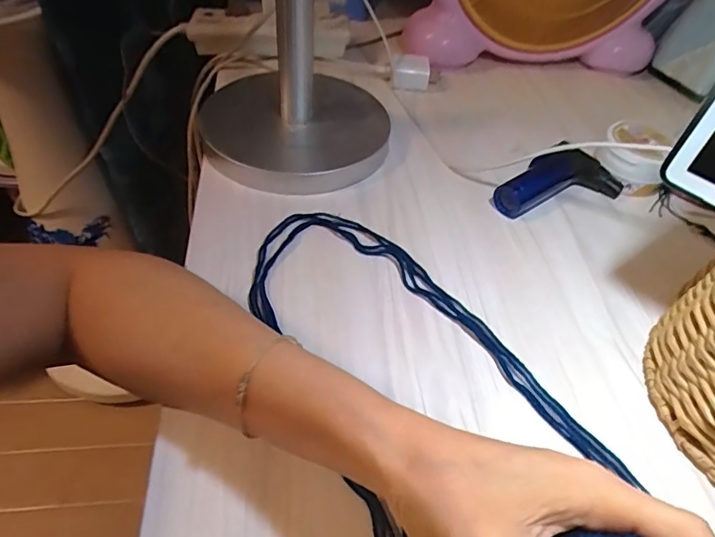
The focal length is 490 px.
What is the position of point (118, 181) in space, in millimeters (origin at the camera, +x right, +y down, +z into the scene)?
(-394, -144, 802)

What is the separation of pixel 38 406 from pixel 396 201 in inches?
42.27

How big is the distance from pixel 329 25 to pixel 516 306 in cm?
42.5

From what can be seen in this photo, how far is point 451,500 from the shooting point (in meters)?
0.164

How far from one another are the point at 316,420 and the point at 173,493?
100 mm

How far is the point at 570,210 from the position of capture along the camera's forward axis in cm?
43.0

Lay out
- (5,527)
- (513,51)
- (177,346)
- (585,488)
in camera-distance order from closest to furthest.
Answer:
(585,488)
(177,346)
(513,51)
(5,527)

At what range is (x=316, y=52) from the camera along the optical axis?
1.892 ft

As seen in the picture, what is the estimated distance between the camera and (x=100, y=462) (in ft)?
3.383

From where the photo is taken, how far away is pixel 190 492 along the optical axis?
9.68 inches

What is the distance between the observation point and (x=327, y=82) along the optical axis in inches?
20.58

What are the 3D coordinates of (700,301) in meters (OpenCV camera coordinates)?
(0.203, 0.019, 0.288)

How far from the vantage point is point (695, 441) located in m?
0.276

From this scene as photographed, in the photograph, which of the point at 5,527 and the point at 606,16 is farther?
the point at 5,527

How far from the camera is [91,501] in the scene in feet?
3.228

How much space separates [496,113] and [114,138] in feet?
1.845

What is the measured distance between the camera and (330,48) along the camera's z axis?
57.5 cm

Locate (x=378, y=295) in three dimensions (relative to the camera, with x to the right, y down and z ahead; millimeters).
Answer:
(15, 19, 341)

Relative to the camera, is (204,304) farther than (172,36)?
No

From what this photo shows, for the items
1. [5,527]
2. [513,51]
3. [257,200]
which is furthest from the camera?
[5,527]

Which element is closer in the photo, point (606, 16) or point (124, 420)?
point (606, 16)

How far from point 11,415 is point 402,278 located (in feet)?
3.681

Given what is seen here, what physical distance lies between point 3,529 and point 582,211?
1180 millimetres
